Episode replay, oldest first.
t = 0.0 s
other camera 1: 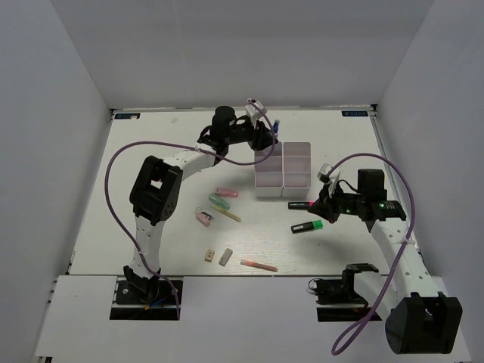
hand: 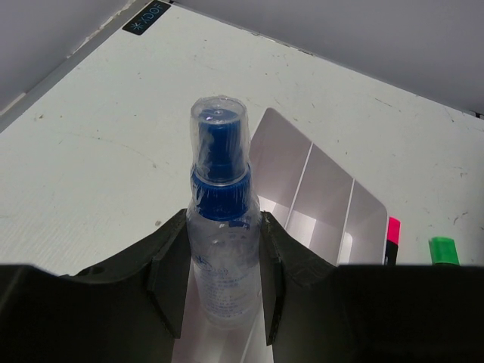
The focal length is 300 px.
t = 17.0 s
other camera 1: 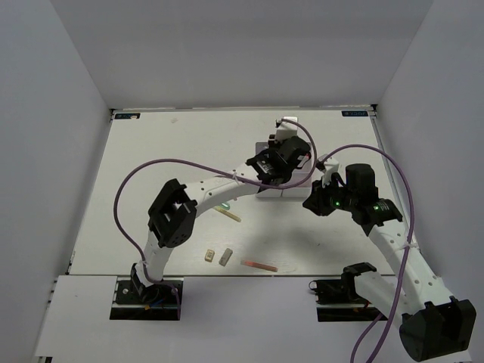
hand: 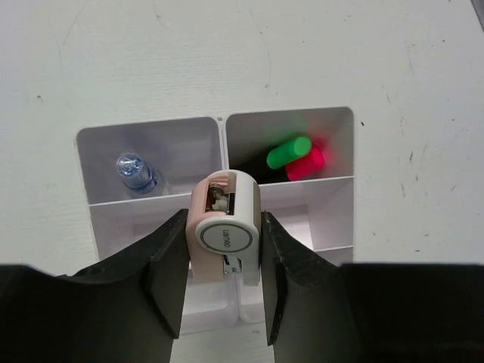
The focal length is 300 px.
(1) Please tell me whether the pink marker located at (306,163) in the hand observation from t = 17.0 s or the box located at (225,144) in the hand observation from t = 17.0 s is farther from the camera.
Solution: the pink marker
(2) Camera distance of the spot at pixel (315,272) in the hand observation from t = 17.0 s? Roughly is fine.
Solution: 7 cm
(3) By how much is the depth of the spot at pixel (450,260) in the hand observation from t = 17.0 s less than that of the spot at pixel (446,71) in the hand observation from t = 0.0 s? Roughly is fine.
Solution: 19 cm
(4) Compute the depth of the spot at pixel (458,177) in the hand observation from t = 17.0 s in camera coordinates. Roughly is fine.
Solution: 35 cm
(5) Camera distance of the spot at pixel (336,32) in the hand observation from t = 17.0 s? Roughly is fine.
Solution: 39 cm
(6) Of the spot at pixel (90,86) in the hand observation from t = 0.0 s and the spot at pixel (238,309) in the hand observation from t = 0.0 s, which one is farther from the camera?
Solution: the spot at pixel (90,86) in the hand observation from t = 0.0 s
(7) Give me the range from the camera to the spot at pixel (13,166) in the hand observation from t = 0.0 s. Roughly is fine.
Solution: 33 cm
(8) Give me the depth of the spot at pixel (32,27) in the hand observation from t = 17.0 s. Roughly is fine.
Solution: 36 cm
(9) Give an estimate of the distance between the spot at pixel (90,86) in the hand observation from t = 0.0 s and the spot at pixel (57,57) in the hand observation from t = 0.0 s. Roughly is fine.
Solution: 9 cm
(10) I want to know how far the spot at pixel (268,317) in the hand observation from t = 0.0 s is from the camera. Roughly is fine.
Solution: 10 cm
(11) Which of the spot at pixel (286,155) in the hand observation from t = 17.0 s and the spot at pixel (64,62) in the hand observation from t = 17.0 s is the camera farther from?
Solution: the spot at pixel (64,62) in the hand observation from t = 17.0 s
